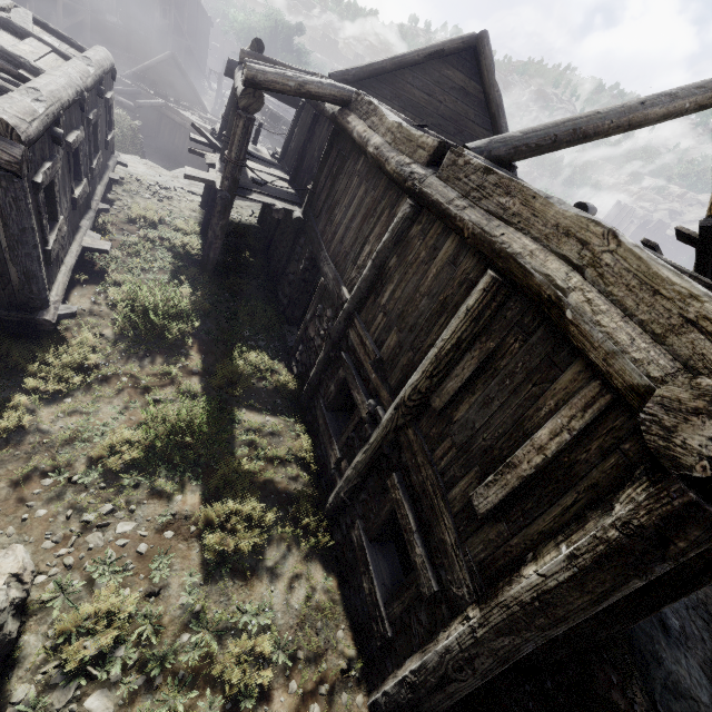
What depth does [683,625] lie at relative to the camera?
25.9 ft

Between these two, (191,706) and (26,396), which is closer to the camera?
(191,706)

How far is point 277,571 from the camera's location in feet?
17.1

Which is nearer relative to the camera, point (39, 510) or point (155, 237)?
point (39, 510)

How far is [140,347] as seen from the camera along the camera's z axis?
727 centimetres

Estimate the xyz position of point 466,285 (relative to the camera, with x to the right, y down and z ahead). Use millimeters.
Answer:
(1326, -846, 4266)

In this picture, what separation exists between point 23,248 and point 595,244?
7.68m

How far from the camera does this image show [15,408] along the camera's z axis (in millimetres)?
5414

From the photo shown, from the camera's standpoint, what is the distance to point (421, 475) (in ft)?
14.3

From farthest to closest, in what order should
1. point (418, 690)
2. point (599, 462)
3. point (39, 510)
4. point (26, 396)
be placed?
point (26, 396), point (39, 510), point (418, 690), point (599, 462)

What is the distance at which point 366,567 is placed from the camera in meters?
4.92

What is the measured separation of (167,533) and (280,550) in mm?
1635

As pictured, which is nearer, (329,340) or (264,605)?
(264,605)

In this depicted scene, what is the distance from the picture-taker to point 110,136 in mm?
11031

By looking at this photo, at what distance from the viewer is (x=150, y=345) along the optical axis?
7.45 m

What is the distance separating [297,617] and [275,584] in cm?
52

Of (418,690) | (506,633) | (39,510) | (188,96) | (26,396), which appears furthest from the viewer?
(188,96)

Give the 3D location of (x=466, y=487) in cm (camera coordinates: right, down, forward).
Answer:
(117, 140, 377)

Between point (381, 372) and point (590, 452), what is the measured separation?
317 cm

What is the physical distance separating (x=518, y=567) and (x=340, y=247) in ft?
20.8

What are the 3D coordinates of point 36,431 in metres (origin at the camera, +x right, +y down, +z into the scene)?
(-4.76, 1.12, 5.30)

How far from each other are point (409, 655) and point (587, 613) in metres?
2.31

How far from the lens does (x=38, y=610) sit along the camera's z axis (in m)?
3.94
